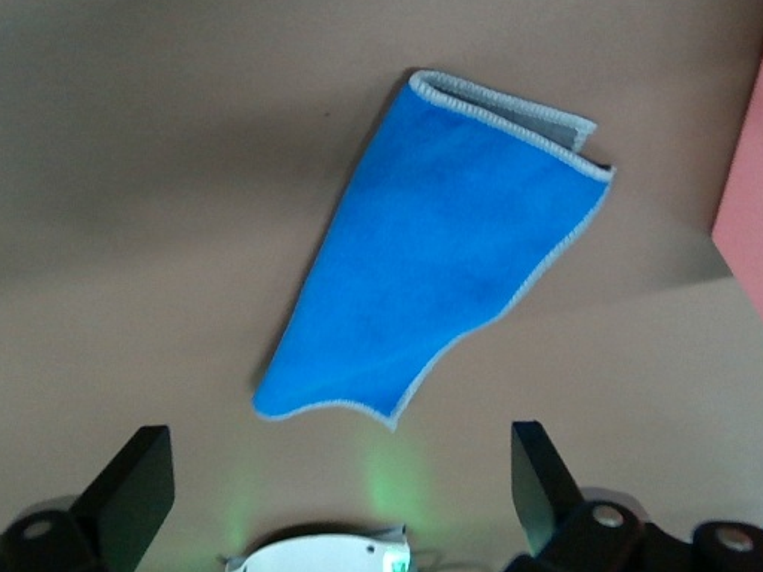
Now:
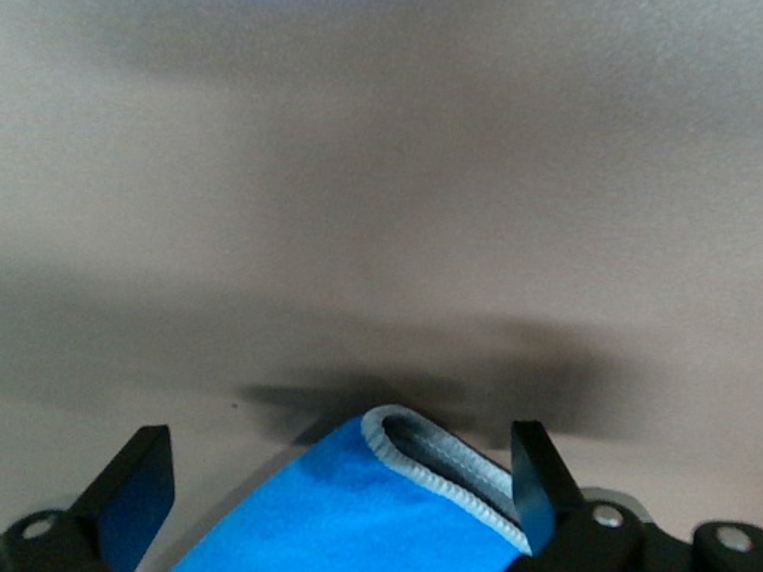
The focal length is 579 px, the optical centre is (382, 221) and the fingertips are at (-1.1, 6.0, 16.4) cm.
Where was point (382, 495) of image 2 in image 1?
[435, 124]
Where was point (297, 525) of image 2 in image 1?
[391, 167]
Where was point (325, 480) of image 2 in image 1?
[399, 128]
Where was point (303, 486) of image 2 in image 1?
[387, 139]
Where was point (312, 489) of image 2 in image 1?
[393, 138]
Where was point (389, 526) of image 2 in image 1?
[445, 154]
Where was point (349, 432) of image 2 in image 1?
[405, 93]
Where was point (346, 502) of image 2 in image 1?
[416, 137]
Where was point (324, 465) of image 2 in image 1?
[395, 120]
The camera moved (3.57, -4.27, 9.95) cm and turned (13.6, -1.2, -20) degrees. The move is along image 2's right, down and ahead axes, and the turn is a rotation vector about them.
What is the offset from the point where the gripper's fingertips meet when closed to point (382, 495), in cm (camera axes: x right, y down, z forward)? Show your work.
Match in image 1: (435, 124)
Lens distortion: small
With the camera's turn undone = (435, 124) rotated by (-13.6, 1.2, 20) degrees = (453, 286)
Shift in y = 286 - 495 = -209 px
Pixels from centre = 286 - 221 = 65 px
Depth = (focal length * move down - pixels from centre * move ahead) / shift = (579 * (-4.27) - 65 * 9.95) / (-209) = (-2472.33 - 646.75) / (-209) = -3119.08 / (-209) = 14.9 cm
Right of the camera = (x - centre x) * depth / focal length = (382 - 382) * 14.9 / 579 = 0.0 cm
Down from the camera = (y - centre y) * depth / focal length = (495 - 221) * 14.9 / 579 = 7.1 cm
Offset = (right, down, depth) - fingertips = (0.0, 7.1, 14.9) - (-1.1, 6.0, 16.4) = (1.1, 1.1, -1.5) cm
Between the fingers? yes
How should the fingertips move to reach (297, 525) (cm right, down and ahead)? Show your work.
Match in image 1: (391, 167)
Lens distortion: small
With the camera's turn undone = (391, 167) rotated by (-13.6, 1.2, 20) degrees = (397, 311)
Shift in y = 311 - 525 = -214 px
Pixels from centre = 311 - 221 = 90 px
Depth = (focal length * move down - pixels from centre * move ahead) / shift = (579 * (-4.27) - 90 * 9.95) / (-214) = (-2472.33 - 895.5) / (-214) = -3367.83 / (-214) = 15.7 cm
Right of the camera = (x - centre x) * depth / focal length = (297 - 382) * 15.7 / 579 = -2.3 cm
Down from the camera = (y - centre y) * depth / focal length = (525 - 221) * 15.7 / 579 = 8.2 cm
Offset = (right, down, depth) - fingertips = (-2.3, 8.2, 15.7) - (-1.1, 6.0, 16.4) = (-1.2, 2.2, -0.7) cm
Between the fingers? no
